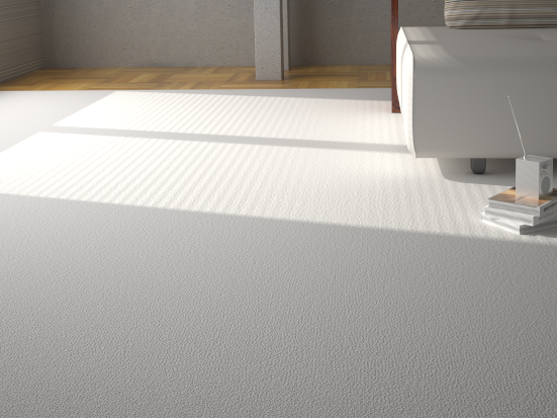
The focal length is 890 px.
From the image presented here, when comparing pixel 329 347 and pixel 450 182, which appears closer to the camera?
pixel 329 347

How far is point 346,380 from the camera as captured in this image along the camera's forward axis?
2.07m

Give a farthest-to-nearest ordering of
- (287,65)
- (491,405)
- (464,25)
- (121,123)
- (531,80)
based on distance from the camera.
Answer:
(287,65)
(121,123)
(464,25)
(531,80)
(491,405)

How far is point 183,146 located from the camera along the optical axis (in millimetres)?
4523

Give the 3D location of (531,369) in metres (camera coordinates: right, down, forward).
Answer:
(0.57, 0.36, 2.10)

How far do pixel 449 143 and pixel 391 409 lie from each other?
1.96 metres

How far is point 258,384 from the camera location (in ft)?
6.77

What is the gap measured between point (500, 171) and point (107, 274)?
1.89m

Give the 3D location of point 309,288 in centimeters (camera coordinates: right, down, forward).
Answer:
(9, 22, 261)

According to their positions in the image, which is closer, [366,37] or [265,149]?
[265,149]

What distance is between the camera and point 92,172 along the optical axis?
402 cm

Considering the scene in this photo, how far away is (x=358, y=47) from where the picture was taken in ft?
24.9

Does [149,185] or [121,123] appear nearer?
[149,185]

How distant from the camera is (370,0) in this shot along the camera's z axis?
746cm

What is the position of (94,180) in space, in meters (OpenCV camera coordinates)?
(-0.80, -0.12, 3.87)

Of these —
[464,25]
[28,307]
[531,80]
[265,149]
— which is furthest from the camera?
[464,25]

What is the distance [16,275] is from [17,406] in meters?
0.84

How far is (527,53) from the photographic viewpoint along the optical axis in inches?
144

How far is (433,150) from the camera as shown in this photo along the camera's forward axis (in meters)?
3.74

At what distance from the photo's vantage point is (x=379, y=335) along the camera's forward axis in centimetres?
230

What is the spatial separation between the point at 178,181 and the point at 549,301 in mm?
1806

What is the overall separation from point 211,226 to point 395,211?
684 mm

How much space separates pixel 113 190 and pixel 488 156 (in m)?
1.56
